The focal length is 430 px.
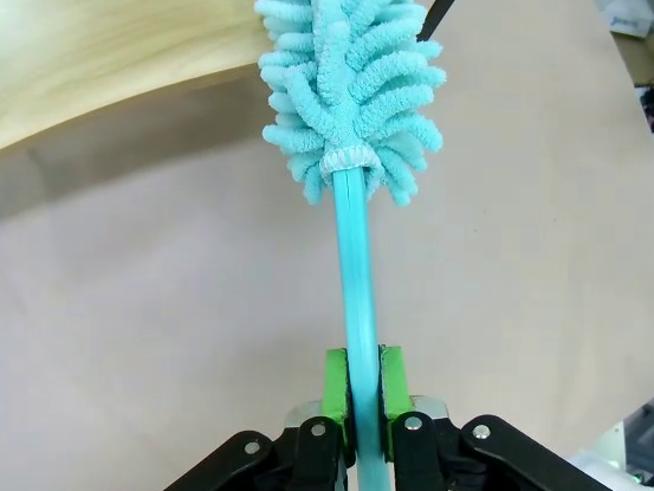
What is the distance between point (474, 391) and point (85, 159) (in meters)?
0.43

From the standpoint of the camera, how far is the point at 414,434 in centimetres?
9.8

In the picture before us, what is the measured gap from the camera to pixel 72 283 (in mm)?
341

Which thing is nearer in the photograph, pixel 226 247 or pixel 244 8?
pixel 244 8

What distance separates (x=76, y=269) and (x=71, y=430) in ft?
0.50

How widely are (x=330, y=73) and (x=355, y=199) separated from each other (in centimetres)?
3.8

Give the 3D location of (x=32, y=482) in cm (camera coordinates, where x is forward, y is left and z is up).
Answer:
(31.3, 30.0, -23.8)

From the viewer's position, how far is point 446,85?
0.41 metres

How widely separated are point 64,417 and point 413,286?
35.1cm

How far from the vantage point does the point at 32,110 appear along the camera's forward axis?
19.6 cm

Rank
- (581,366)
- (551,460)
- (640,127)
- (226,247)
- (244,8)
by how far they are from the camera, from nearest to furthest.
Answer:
(551,460) < (244,8) < (226,247) < (581,366) < (640,127)

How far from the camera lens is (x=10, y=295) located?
33.0 centimetres

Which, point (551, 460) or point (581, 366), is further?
point (581, 366)

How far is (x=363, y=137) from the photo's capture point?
0.418 ft

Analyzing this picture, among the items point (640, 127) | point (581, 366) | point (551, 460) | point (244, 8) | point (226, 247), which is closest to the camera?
point (551, 460)

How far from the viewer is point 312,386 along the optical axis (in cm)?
36.2

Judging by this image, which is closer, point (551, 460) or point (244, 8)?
point (551, 460)

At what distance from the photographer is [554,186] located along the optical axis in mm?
414

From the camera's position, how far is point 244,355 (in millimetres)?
357

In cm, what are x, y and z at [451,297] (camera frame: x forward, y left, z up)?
(38.6, -11.5, -4.8)

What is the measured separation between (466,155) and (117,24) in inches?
12.87

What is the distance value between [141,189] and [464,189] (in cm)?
30.0

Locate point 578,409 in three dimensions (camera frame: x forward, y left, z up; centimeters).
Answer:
(39.7, -28.0, -18.3)
